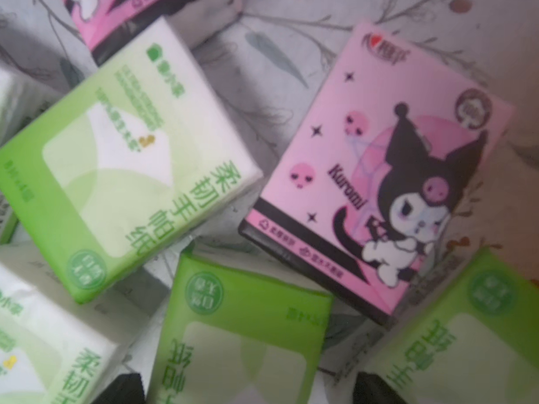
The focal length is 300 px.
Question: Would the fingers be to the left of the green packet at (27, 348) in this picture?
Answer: No

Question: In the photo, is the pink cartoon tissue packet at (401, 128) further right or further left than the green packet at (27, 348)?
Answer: Right

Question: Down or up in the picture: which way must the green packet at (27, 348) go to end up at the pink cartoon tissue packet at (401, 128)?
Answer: Up

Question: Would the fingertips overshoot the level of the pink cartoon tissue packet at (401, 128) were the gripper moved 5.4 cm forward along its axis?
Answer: Yes

